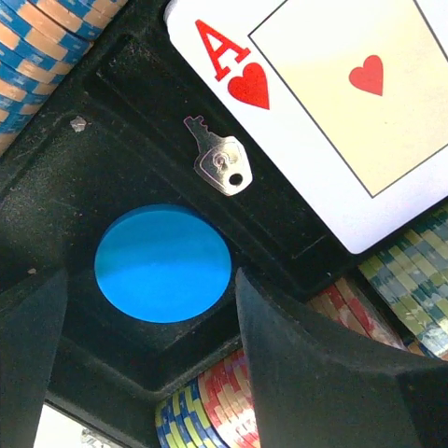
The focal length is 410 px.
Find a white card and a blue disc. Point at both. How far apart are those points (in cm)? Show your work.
White card: pixel (386, 93), depth: about 10.4 cm
Blue disc: pixel (161, 259), depth: about 14.7 cm
Offset in the image plane: about 7.5 cm
Depth offset = 14.7 - 10.4 = 4.3 cm
Total distance = sqrt(offset in the image plane^2 + depth offset^2) = sqrt(7.5^2 + 4.3^2) = 8.6 cm
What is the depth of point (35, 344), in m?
0.12
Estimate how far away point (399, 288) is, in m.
0.12
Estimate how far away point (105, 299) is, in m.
0.16
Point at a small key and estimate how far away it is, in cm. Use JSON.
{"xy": [222, 167], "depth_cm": 13.3}
